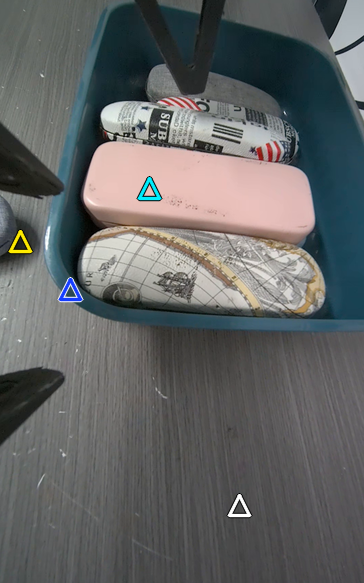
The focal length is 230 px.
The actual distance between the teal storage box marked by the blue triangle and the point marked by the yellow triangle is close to 122 mm.
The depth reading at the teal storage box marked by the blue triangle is 128 mm.
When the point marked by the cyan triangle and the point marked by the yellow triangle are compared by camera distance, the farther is the point marked by the yellow triangle.
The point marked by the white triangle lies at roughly 170 mm from the camera.
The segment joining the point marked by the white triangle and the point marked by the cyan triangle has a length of 238 mm.
